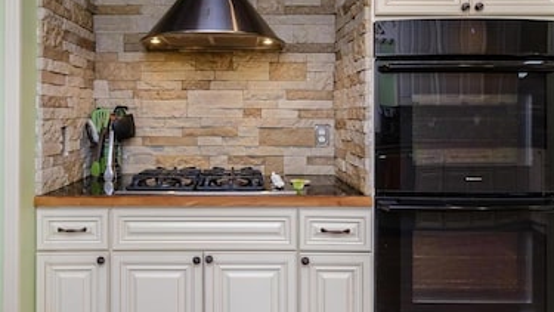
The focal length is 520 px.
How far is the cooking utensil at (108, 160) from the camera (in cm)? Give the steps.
Endpoints: (109, 125), (109, 195)
Physical size ~ 31.5 cm
Size in the image = 195 - 125 = 70 px
Distance from the camera = focal length * physical size / size in the image = 520 * 31.5 / 70 = 234.0 cm
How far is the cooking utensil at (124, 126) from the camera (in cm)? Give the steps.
Endpoints: (120, 106), (123, 141)
Physical size ~ 18.9 cm
Size in the image = sqrt((123 - 120)**2 + (141 - 106)**2) = 35 px
Distance from the camera = focal length * physical size / size in the image = 520 * 18.9 / 35 = 280.8 cm
